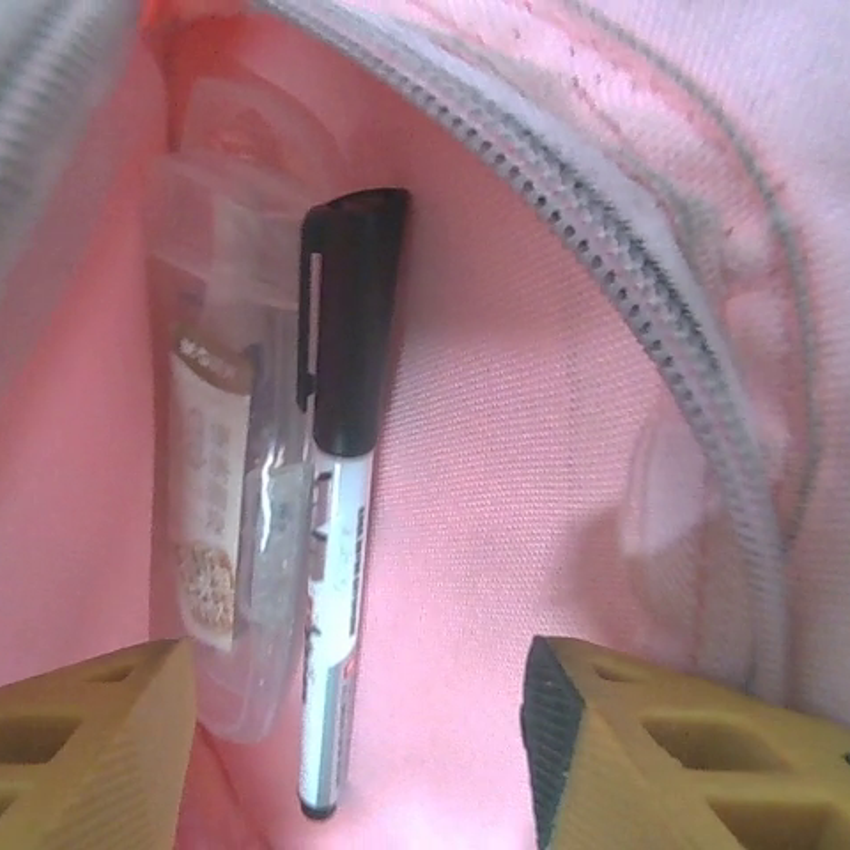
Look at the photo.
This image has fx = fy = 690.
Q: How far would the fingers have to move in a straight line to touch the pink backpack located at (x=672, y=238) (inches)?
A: About 2.6 in.
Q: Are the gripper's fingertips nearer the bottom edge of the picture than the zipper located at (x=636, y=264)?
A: Yes.
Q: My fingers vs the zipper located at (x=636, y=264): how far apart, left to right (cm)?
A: 2.6 cm right.
